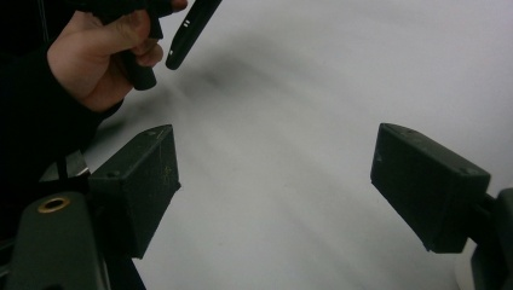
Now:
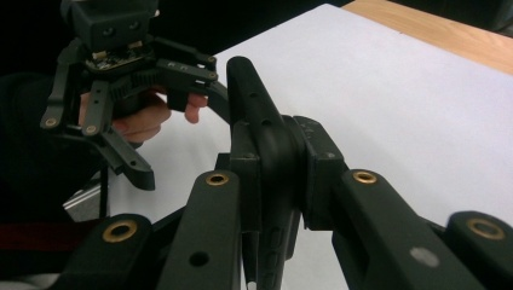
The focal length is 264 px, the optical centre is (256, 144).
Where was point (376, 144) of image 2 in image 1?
[329, 17]
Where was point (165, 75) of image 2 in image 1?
out of view
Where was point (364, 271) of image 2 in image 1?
on the gripper
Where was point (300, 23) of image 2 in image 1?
out of view
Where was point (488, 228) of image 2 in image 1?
on the gripper
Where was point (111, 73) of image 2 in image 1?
out of view
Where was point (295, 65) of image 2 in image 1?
out of view
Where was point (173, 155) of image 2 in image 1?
hidden
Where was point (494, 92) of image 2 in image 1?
out of view
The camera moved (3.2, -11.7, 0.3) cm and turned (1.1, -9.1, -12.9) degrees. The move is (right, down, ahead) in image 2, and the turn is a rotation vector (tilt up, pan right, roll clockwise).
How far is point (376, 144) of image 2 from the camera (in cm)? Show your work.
In image 1: (329, 17)
Lens distortion: small
Corrected for the turn = (329, 17) rotated by (-1.1, 9.1, 12.9) degrees = (404, 40)
Disparity in y = 40 - 144 = -104 px
Pixels from centre = 40 - 144 = -104 px
Depth = (focal length * move down - pixels from centre * move ahead) / disparity = (264 * (-11.7) - (-104) * 0.3) / (-104) = (-3088.8 - (-31.2)) / (-104) = -3057.6 / (-104) = 29.4 cm
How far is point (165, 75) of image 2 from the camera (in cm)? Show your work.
In image 1: out of view, so can't triangulate
Estimated depth ~ 20.8 cm
